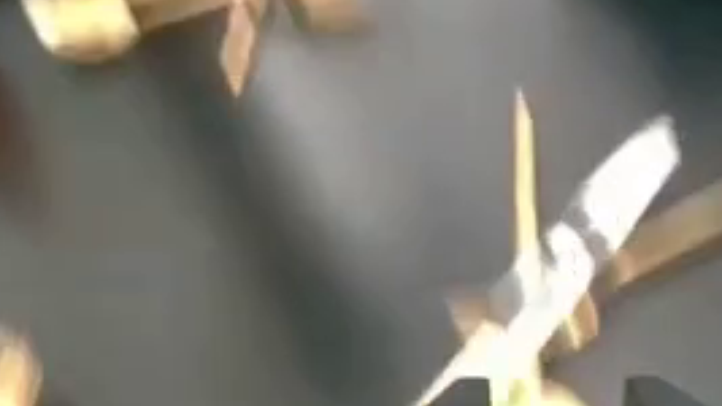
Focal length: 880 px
Between the spot at (155, 301) and the spot at (539, 285), the one that comes first in depth is the spot at (539, 285).
From the look of it, the spot at (87, 366) is 35.2 cm from the camera.
The estimated depth of the spot at (423, 41) from the camera is 45.0 cm.
From the look of it, the spot at (333, 185) is 38.9 cm from the camera.
distance from the spot at (333, 185) to the spot at (155, 301) is roughly 8.8 cm
From the look of it, the spot at (112, 66) is 51.1 cm from the camera.
In camera coordinates, the spot at (509, 1) has a depth of 45.6 cm.
The spot at (509, 1) and the spot at (423, 41) sit about 5.1 cm from each other.
